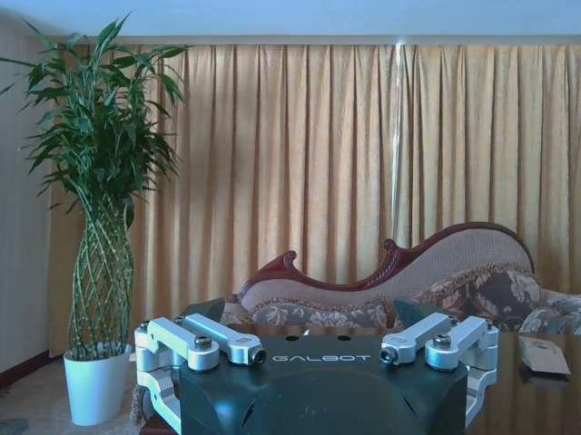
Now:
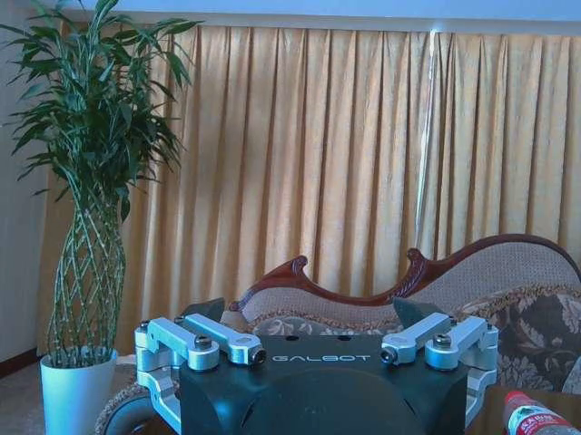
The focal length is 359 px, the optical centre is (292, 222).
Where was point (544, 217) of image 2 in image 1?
[503, 206]
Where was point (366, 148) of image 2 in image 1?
[344, 151]
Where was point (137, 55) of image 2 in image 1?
[135, 79]
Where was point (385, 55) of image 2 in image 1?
[357, 67]
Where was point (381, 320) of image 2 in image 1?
[363, 302]
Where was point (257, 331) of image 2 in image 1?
[256, 317]
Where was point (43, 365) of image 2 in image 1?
[66, 360]
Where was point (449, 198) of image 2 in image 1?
[420, 192]
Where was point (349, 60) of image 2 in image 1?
[324, 72]
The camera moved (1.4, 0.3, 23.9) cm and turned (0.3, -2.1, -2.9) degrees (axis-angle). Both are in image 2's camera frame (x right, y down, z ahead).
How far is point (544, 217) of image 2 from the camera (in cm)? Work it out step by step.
In image 1: (503, 206)
Lens distortion: small
Corrected for the turn = (503, 206) rotated by (-0.3, 2.1, 2.9) degrees = (522, 219)
Disparity in x = 522 - 544 = -22 px
Pixels from centre = 522 - 292 = 230 px
Depth = (focal length * move right - pixels from centre * move ahead) / disparity = (359 * 1.4 - 230 * 23.9) / (-22) = (502.6 - 5497) / (-22) = -4994.4 / (-22) = 227.0 cm
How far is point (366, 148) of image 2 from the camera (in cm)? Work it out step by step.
In image 1: (344, 151)
Lens distortion: small
Corrected for the turn = (344, 151) rotated by (-0.3, 2.1, 2.9) degrees = (361, 156)
Disparity in y = 156 - 148 = 8 px, too small to triangulate
Depth by eye ~ 231.2 cm
